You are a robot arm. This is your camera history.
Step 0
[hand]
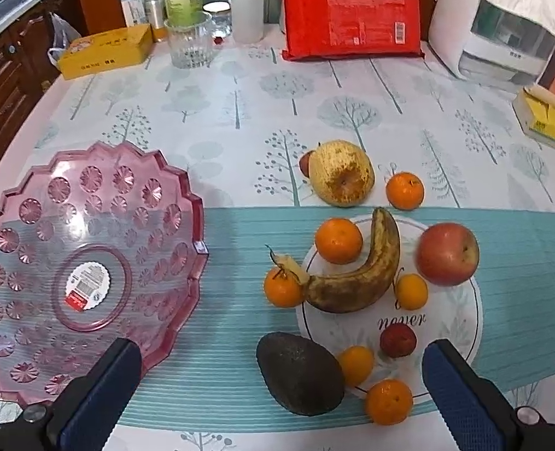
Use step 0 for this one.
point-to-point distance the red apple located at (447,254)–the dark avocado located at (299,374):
6.9 inches
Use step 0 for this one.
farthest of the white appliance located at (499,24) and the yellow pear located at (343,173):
the white appliance
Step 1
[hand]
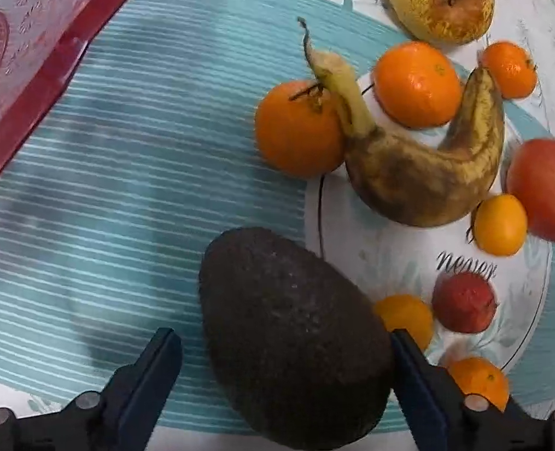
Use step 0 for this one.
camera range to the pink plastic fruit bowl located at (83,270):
12.2 inches
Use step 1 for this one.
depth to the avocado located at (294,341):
3.4 inches
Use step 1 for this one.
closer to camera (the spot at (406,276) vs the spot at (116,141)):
the spot at (116,141)
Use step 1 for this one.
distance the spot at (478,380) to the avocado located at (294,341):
4.1 inches
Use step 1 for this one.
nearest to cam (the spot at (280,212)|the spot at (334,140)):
the spot at (334,140)
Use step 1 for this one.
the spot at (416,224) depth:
5.1 inches
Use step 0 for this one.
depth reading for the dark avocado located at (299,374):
8.9 inches
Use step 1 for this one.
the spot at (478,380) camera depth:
4.9 inches
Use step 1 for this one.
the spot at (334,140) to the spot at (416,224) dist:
1.9 inches
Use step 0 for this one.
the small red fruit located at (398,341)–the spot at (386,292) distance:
2.4 inches
